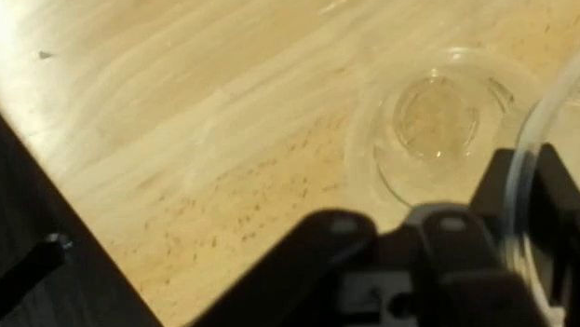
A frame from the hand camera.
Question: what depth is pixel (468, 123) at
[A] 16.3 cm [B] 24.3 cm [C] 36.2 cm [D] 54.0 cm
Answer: [C]

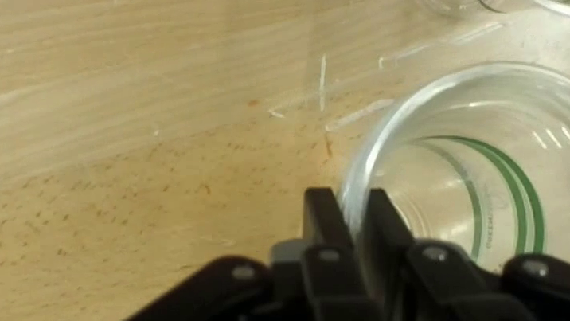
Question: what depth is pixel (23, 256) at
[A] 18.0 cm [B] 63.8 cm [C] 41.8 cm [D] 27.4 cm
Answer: [D]

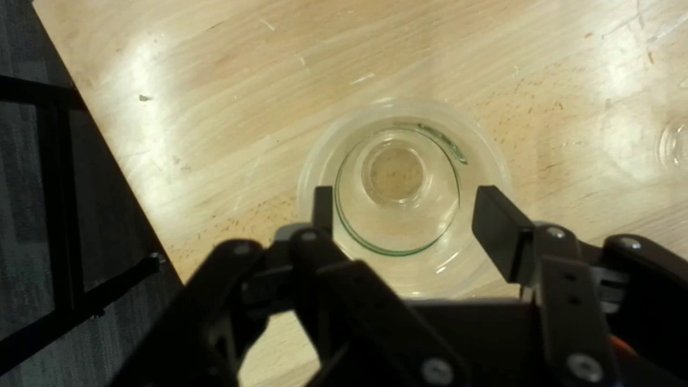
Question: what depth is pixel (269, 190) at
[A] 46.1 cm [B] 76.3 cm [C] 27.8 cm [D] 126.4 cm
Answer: [C]

